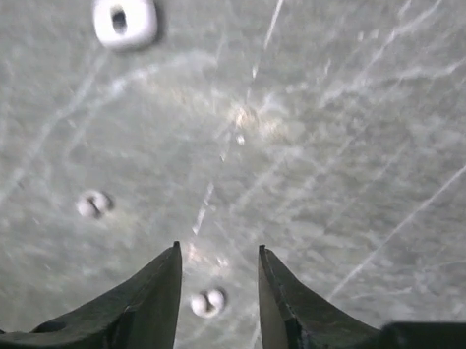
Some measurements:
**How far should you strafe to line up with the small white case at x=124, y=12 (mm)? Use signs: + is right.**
-84

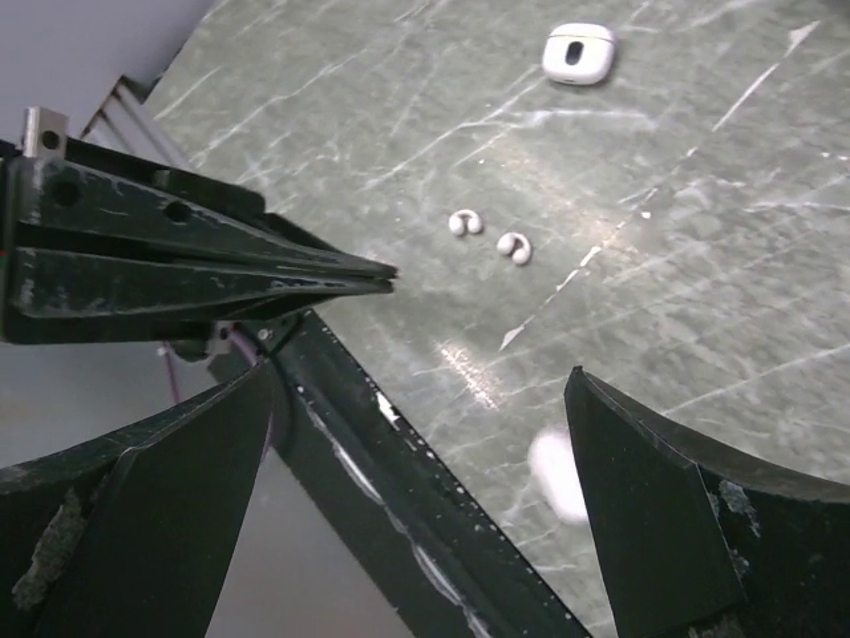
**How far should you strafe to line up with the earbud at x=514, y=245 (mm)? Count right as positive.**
+69

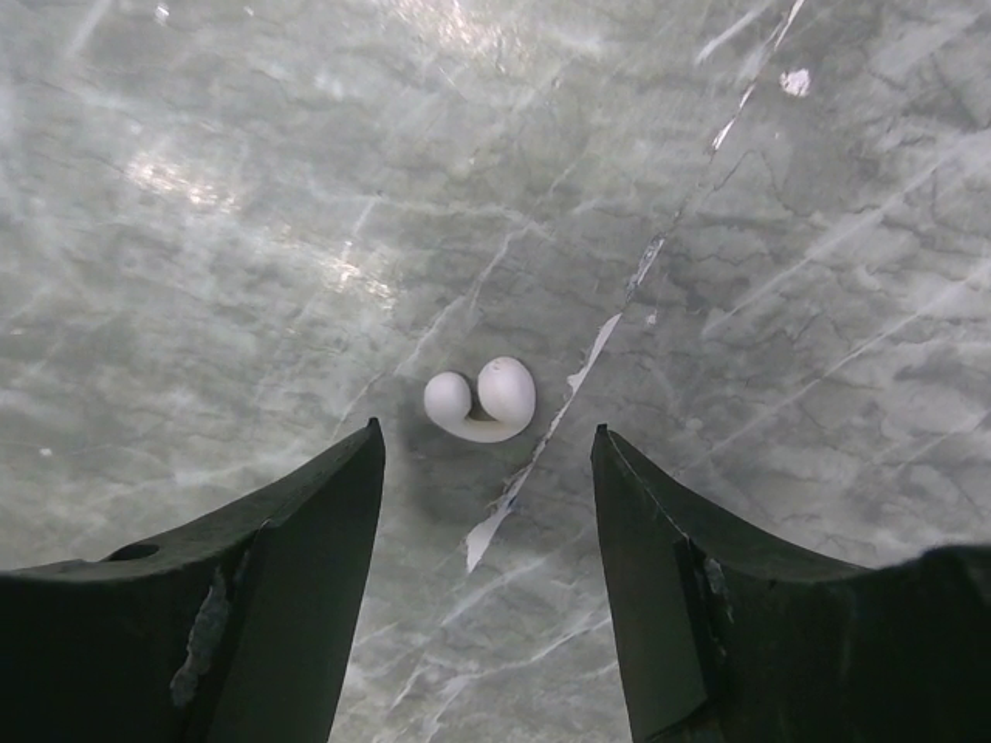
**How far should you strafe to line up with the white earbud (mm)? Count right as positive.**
+5

